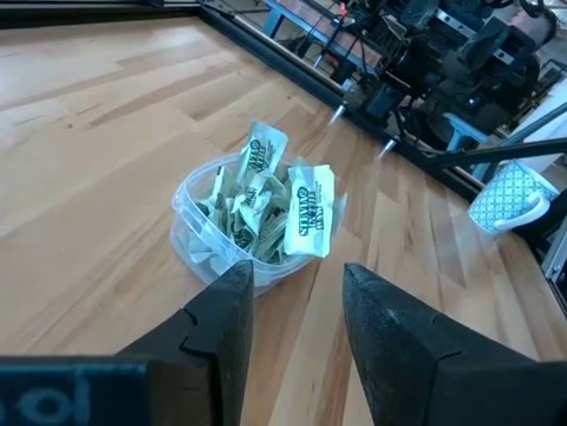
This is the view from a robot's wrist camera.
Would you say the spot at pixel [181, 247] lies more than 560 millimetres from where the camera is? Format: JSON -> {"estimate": false}
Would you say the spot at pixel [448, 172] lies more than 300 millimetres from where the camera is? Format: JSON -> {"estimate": true}
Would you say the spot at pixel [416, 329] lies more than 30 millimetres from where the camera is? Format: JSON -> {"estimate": true}
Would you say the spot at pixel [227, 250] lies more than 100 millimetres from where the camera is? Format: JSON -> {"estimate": true}
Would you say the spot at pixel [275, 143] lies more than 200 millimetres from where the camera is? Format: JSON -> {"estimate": true}
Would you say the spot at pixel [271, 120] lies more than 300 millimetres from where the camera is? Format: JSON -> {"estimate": true}
